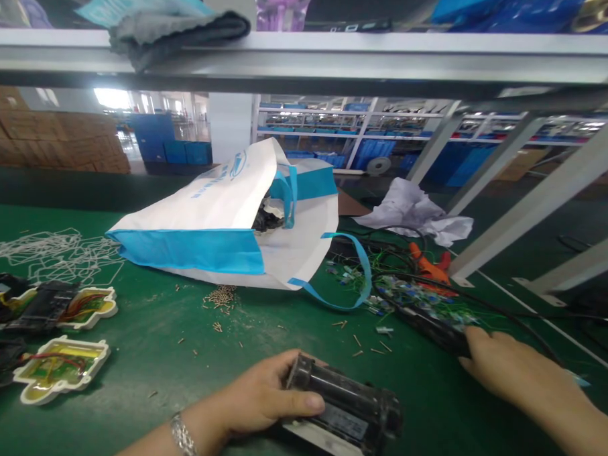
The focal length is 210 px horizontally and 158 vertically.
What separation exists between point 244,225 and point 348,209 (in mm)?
603

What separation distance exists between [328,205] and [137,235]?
0.459 metres

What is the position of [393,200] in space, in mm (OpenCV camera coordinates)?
(253, -108, 732)

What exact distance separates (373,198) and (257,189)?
2.804 ft

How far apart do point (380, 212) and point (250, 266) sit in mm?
557

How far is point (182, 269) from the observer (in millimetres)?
355

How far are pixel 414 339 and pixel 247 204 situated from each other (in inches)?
15.05

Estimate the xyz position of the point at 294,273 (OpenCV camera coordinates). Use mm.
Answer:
(-21, 120, 427)

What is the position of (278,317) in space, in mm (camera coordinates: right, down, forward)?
(-44, 202, 361)

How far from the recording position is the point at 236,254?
292 millimetres

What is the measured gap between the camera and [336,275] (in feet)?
1.614

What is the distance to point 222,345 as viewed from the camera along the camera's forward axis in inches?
11.45

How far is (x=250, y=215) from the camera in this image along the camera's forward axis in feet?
0.909

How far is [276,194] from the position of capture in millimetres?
657

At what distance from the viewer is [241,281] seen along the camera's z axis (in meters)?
0.341

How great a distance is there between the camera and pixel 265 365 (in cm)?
22.1

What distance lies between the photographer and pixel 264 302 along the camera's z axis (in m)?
0.387

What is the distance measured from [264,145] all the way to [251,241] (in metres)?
0.234
